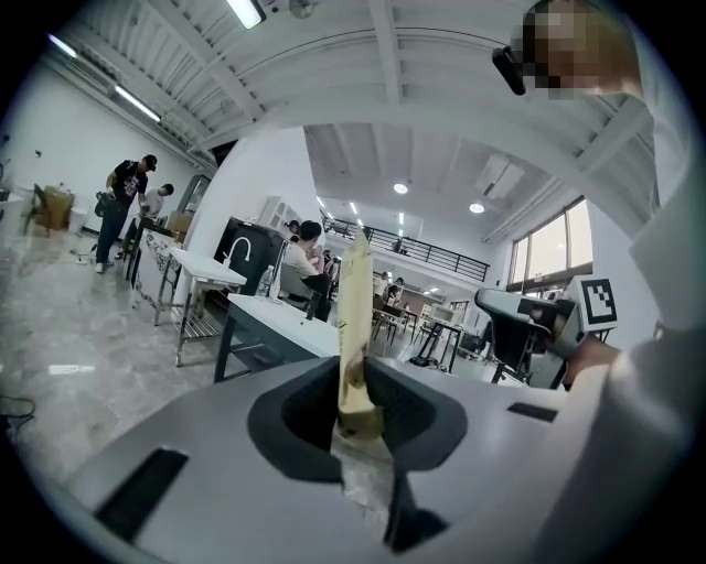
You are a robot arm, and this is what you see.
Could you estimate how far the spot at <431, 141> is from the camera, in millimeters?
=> 4077 millimeters
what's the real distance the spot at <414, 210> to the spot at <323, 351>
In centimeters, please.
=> 708.0 centimeters
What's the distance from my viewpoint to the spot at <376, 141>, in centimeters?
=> 481.5 centimeters
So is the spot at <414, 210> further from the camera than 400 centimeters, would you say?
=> yes
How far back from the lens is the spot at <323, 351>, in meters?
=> 0.603 meters
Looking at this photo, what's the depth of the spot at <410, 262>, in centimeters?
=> 623.5 centimeters
